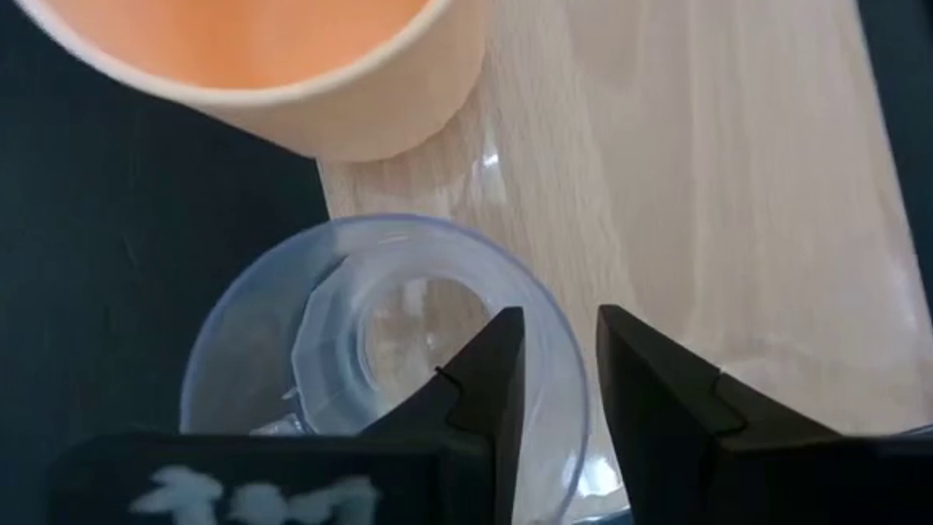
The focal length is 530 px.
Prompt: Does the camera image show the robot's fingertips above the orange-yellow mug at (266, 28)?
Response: No.

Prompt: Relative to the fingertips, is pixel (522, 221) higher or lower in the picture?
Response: In the picture, pixel (522, 221) appears higher than the fingertips.

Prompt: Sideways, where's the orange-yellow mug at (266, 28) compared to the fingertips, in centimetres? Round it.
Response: About 9 centimetres left.

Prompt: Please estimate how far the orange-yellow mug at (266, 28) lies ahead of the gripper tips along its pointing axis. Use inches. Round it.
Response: Still 3 inches.

